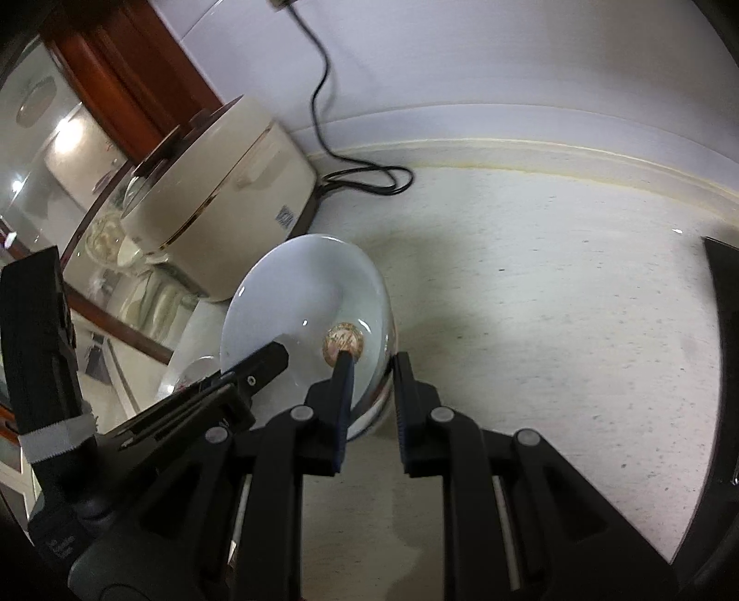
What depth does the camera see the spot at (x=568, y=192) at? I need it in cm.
Looks like 23.3 cm.
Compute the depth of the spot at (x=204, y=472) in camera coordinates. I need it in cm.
Approximately 4.7 cm.
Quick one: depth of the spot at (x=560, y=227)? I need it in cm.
Maybe 21.9 cm.
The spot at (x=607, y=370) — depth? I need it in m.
I'd say 0.147 m.
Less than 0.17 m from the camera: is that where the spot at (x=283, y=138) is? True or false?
false
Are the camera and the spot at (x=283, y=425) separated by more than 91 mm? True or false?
false
